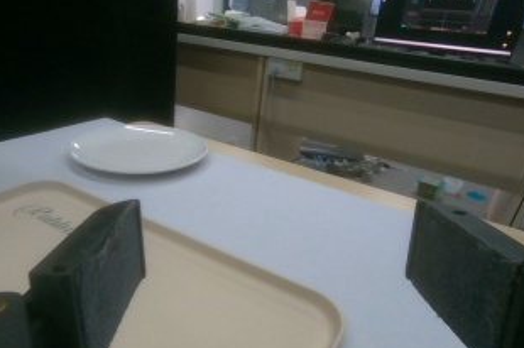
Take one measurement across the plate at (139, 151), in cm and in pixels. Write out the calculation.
True size ≈ 19.7 cm
Edges: (70, 148), (207, 148)
Size in pixels = 207 - 70 = 137 px
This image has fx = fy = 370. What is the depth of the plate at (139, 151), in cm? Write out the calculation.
Distance from the camera = focal length × true size / size in pixels = 370 × 19.7 / 137 = 53.2 cm
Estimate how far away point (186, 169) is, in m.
0.516
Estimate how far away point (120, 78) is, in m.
1.180
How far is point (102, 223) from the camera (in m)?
0.082
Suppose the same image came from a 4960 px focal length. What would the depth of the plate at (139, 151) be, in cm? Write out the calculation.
Distance from the camera = focal length × true size / size in pixels = 4960 × 19.7 / 137 = 713.2 cm
